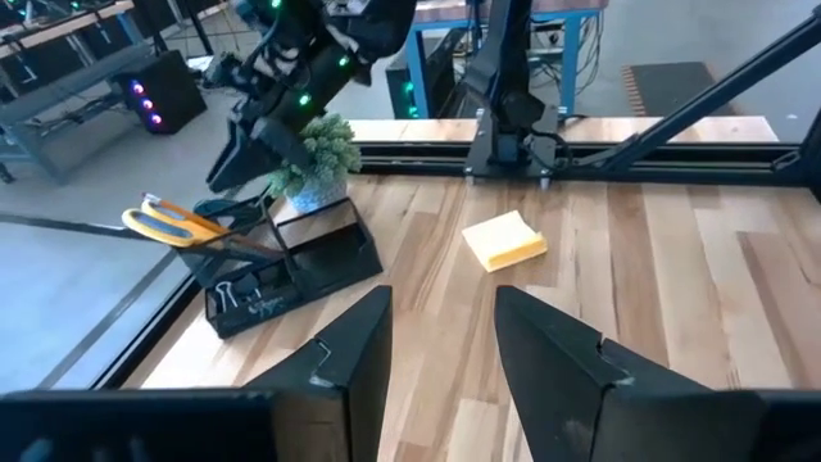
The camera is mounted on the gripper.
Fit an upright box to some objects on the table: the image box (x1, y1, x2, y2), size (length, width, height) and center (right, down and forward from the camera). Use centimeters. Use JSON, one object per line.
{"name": "yellow sticky note pad", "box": [462, 210, 548, 272], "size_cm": [8.0, 6.9, 1.7], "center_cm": [11.6, 1.3, 51.7]}

